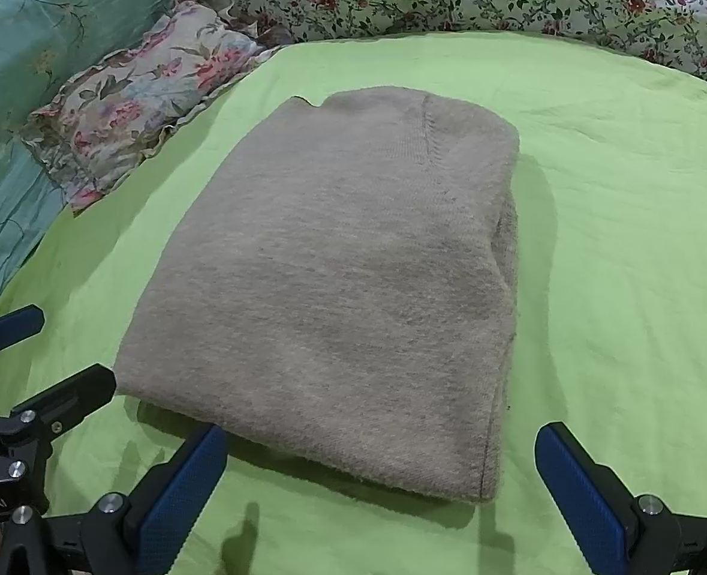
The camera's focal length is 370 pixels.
Along the camera's viewing axis, the garment seen at column 334, row 283 is 17.1 cm out.
As the crow flies, the garment seen at column 334, row 283 to the point at column 259, row 288 is 3.9 cm.
Of the point at column 226, row 279 and the point at column 143, row 405, the lower depth value goes to the point at column 226, row 279.
